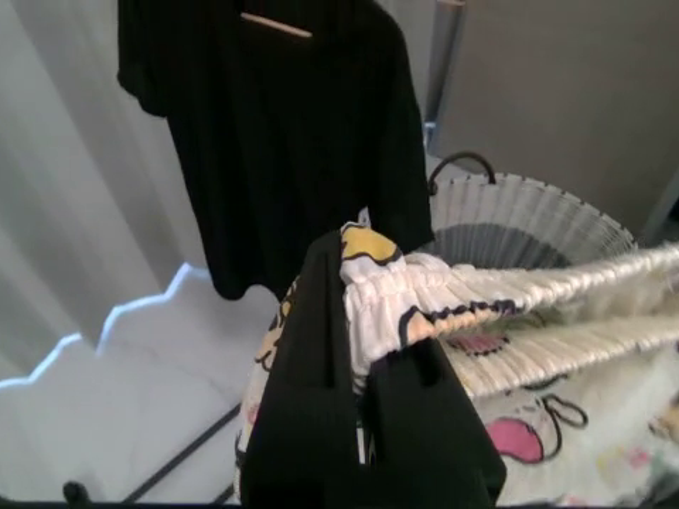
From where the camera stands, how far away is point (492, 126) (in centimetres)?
168.7

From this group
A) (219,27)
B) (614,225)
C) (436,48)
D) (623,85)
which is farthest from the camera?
(436,48)

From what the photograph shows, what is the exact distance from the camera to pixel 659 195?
4.665 ft

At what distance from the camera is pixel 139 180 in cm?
118.2

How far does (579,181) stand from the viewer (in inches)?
61.61

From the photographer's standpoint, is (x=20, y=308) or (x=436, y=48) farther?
(x=436, y=48)

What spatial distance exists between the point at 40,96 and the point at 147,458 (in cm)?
84.4

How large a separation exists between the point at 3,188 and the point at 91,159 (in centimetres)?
19.9

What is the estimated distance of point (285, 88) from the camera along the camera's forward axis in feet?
1.820

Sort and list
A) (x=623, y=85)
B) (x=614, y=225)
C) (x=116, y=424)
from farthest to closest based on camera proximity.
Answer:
(x=623, y=85), (x=116, y=424), (x=614, y=225)

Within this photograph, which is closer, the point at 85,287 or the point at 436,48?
the point at 85,287

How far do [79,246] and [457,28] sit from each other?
1.413 m

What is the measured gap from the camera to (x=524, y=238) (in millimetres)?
1103

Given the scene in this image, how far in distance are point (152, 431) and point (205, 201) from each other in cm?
66.3

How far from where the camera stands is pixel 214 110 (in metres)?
0.630

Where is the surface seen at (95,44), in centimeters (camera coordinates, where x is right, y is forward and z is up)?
(-51.8, 93.0, 44.6)

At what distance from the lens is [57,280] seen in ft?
3.713

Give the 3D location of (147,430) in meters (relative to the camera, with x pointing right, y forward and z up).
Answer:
(-0.472, 1.088, -0.434)

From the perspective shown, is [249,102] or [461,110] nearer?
[249,102]

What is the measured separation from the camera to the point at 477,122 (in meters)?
1.726

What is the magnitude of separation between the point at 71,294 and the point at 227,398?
0.504 metres

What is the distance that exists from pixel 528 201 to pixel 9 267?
122.2 centimetres

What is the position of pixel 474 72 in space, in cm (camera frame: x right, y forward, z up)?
(46.9, 164.8, 63.8)
